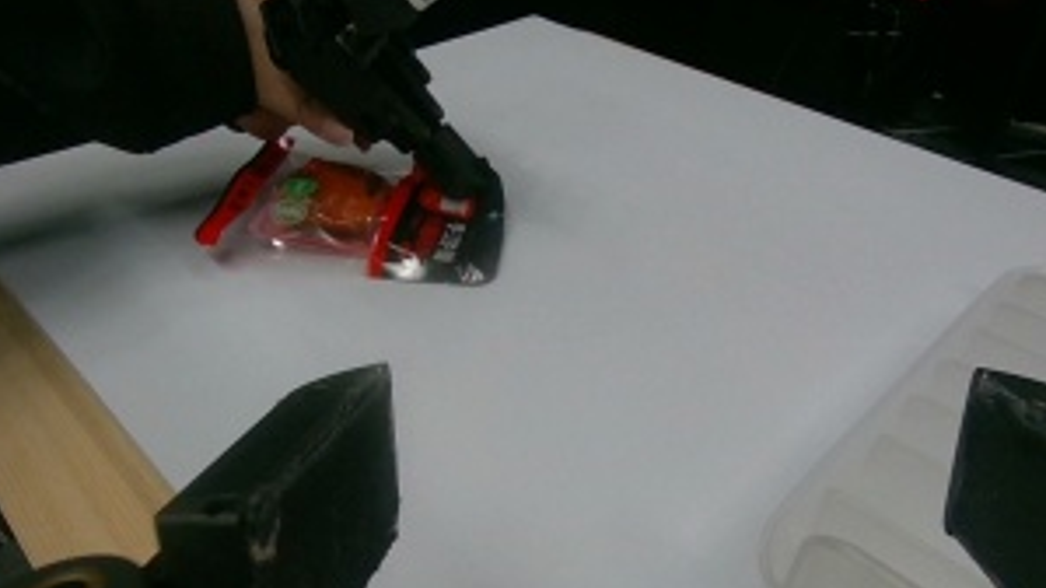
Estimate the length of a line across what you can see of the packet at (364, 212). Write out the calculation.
Physical size ≈ 15.2 cm
Edges: (224, 191), (501, 233)
Apparent size = √((501 − 224)² + (233 − 191)²) = 280 px
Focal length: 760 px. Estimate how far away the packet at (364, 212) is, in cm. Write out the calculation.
Distance from the camera = focal length × physical size / apparent size = 760 × 15.2 / 280 = 41.3 cm
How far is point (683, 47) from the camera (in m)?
1.64
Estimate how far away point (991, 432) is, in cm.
9.0
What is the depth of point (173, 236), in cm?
43.2
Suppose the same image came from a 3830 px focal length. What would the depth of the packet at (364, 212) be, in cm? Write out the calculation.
Distance from the camera = focal length × physical size / apparent size = 3830 × 15.2 / 280 = 207.9 cm
